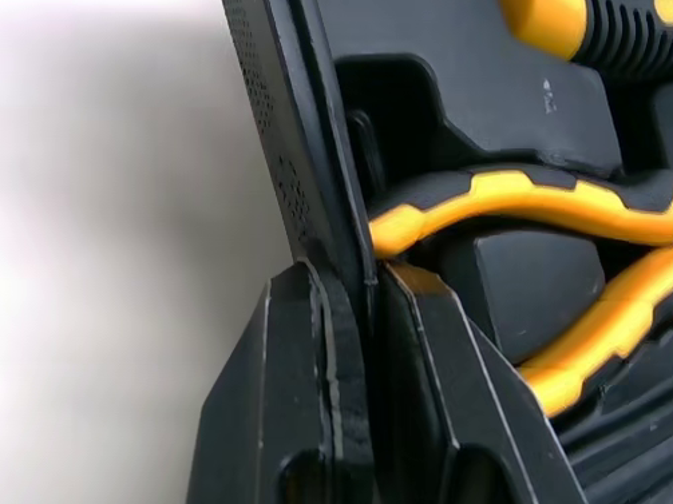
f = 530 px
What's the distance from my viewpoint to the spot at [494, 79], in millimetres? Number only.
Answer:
98
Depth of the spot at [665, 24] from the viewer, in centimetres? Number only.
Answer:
11.6
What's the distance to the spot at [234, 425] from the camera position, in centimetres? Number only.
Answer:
5.8
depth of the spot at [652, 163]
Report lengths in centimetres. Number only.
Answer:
12.5
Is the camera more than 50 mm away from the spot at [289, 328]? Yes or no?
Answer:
Yes
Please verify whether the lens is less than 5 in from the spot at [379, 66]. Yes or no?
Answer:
Yes
